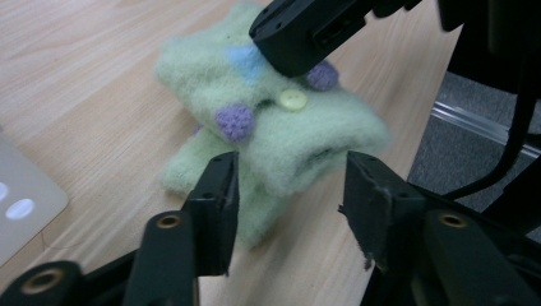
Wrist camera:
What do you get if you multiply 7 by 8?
56

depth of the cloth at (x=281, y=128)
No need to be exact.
114mm

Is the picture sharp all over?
No, it looks somewhat soft, especially on the nearby gripper parts.

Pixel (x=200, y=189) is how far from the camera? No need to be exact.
75mm

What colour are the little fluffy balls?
Purple

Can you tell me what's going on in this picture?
Black gripper parts surround a soft, fuzzy fabric item decorated with pompoms and a button, lying on a wood-grain table.

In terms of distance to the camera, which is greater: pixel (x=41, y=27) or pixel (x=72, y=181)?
pixel (x=41, y=27)

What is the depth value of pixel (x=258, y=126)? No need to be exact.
117mm

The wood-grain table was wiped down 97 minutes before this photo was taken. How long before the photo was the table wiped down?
97 minutes

